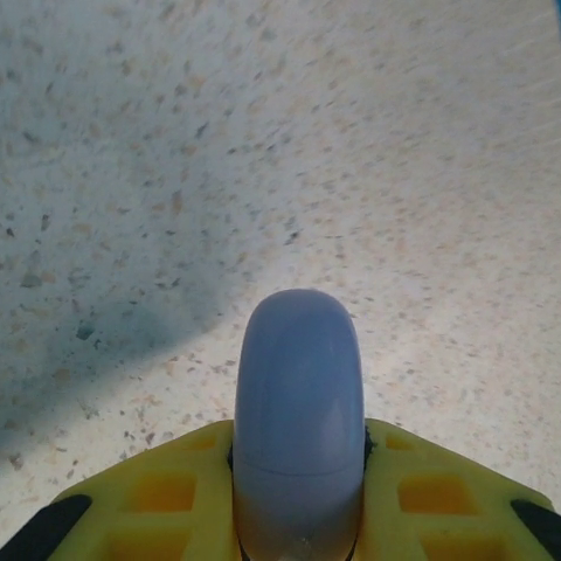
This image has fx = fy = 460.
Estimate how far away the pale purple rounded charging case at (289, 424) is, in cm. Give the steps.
Actual size ≈ 1.9 cm
Edges: (234, 424), (364, 424)
Apparent size = 364 - 234 = 130 px
Distance = focal length * actual size / apparent size = 460 * 1.9 / 130 = 6.7 cm
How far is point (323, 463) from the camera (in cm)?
6.2
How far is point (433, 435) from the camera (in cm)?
20.2
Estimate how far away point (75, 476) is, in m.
0.11
